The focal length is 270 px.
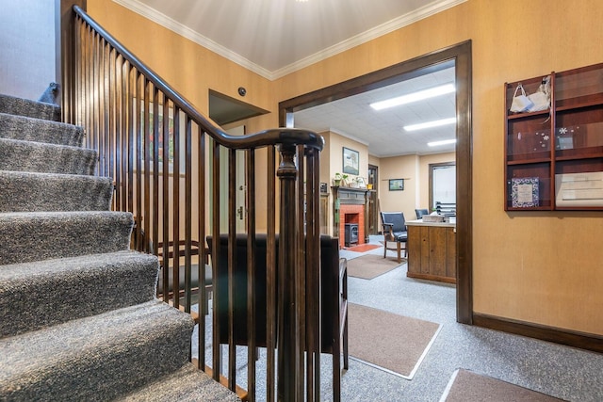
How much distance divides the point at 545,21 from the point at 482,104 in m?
0.67

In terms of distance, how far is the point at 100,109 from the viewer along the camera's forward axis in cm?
179

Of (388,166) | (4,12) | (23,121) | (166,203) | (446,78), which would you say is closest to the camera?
(166,203)

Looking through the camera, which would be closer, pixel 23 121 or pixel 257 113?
pixel 23 121

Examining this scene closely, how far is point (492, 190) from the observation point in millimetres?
2260

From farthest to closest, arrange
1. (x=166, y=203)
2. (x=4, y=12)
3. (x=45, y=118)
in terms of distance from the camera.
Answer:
1. (x=4, y=12)
2. (x=45, y=118)
3. (x=166, y=203)

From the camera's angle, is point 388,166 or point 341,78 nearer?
point 341,78

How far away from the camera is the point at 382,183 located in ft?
31.3

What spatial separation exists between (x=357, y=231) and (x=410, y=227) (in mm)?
3224

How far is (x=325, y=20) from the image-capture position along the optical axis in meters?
2.71

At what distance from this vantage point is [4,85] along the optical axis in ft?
8.52

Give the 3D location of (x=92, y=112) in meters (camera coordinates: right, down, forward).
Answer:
(-1.46, -0.62, 1.88)

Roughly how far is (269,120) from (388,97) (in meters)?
2.06

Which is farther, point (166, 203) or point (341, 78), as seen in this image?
point (341, 78)

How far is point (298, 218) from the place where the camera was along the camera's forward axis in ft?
2.78

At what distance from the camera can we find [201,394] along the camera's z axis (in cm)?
94

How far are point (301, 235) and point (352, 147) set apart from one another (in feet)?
22.0

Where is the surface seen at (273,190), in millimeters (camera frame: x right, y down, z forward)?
(-93, -35, 904)

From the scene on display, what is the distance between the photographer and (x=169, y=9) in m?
2.62

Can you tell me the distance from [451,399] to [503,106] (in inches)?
85.0

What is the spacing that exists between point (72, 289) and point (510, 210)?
2.81 m

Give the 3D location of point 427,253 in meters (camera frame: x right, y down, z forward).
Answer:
(1.77, 0.74, 3.81)

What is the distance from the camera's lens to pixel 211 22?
9.12ft
